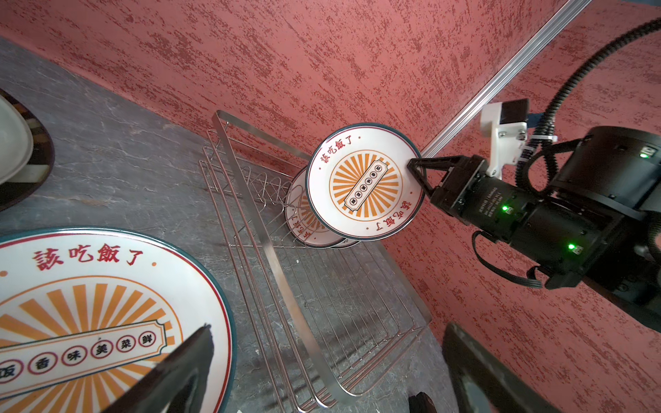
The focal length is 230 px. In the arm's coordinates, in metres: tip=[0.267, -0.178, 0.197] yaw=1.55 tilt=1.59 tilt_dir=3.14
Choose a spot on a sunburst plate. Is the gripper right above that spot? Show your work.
Sunburst plate: at (90, 304)
Going straight down, the gripper lands: below the image
Gap right in the image: about -0.102 m
Gap up in the image: about 0.075 m
Image right, in the arm's axes = (cos(yaw), sin(yaw)) = (cos(1.55), sin(1.55)) = (0.021, 1.000)
Image up, in the arm's axes = (-sin(yaw), cos(yaw)) = (-1.000, 0.021)
Move = gap right * image right + gap up * image up = -0.102 * (0.021, 1.000) + 0.075 * (-1.000, 0.021) = (-0.077, -0.100) m
New position = tip + move = (0.267, -0.178) + (-0.077, -0.100) = (0.190, -0.278) m
Distance to move = sqrt((-0.077)^2 + (-0.100)^2) = 0.126 m
Lined up (within 0.02 m)? 0.126 >= 0.02, so no
